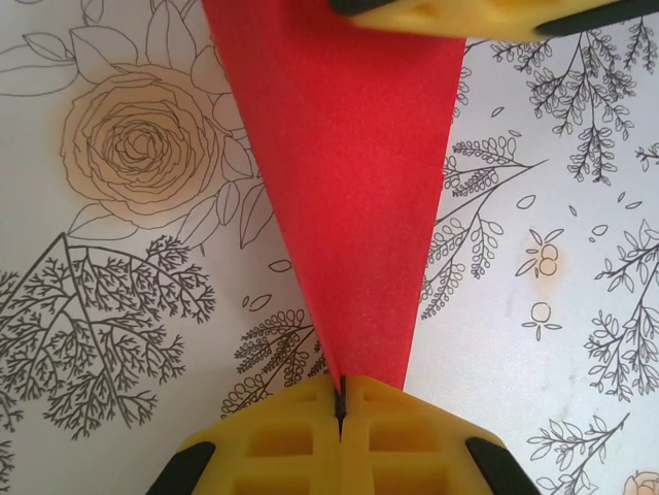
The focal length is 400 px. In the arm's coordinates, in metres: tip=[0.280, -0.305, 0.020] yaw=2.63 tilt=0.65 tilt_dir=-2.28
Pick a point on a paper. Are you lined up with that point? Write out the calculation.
Paper: at (350, 186)
Going straight down, the gripper lands at: (337, 391)
Offset right in the image ≈ 0.003 m
Offset up in the image ≈ 0.050 m
Image right, in the arm's axes = (cos(yaw), sin(yaw)) = (cos(2.63), sin(2.63)) = (-0.872, 0.490)
Image up, in the arm's axes = (-sin(yaw), cos(yaw)) = (-0.490, -0.872)
Move = offset right × image right + offset up × image up = 0.003 × (-0.872, 0.490) + 0.050 × (-0.490, -0.872) = (-0.027, -0.042) m
Goal = tip + move = (0.280, -0.305) + (-0.027, -0.042) = (0.253, -0.347) m
Length of the move = √((-0.027)² + (-0.042)²) = 0.050 m
Lined up (within 0.02 m)? 0.050 ≥ 0.02, so no
